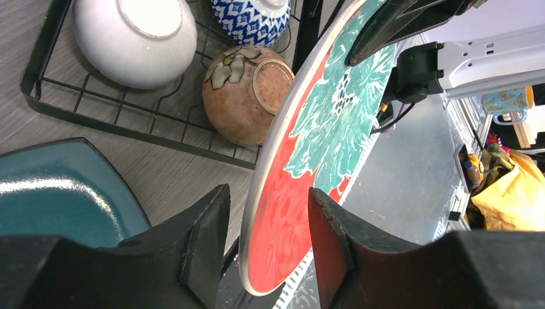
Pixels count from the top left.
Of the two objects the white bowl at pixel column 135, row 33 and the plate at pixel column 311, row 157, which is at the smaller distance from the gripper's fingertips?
The plate
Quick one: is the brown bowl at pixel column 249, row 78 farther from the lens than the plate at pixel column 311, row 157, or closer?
Farther
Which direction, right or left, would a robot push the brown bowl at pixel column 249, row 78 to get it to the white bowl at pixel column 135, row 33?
Left
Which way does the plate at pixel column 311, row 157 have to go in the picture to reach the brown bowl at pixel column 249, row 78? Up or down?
Up
